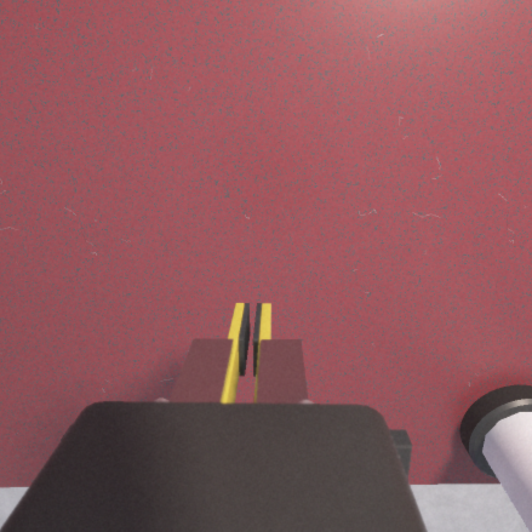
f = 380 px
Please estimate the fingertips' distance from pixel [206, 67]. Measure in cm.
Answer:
Something like 17.8 cm.
